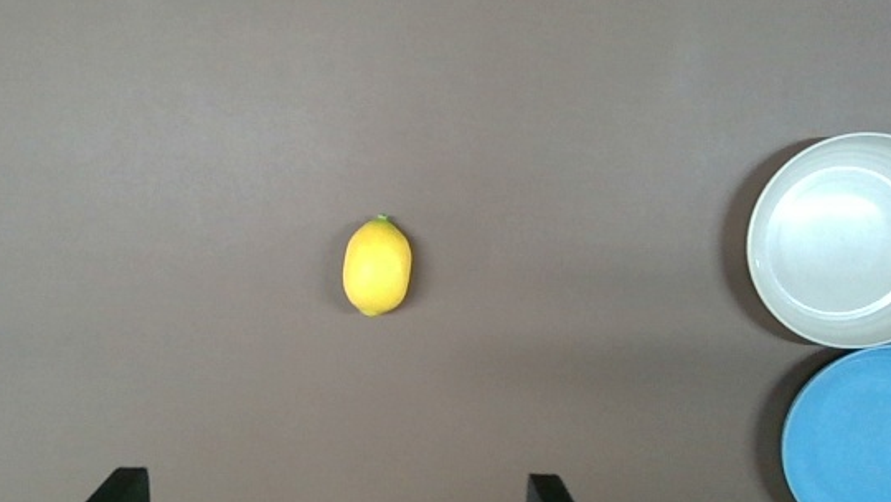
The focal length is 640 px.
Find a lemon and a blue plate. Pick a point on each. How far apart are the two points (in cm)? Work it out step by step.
Lemon: at (377, 271), depth ≈ 57.5 cm
Blue plate: at (842, 441), depth ≈ 61.5 cm
Difference in the image plane ≈ 48.1 cm
Depth difference = 61.5 − 57.5 = 4.0 cm
Distance = √(difference in the image plane² + depth difference²) = √(48.1² + 4.0²) = 48.3 cm
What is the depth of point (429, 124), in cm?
61.5
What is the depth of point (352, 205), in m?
0.626
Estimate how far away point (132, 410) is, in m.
0.658
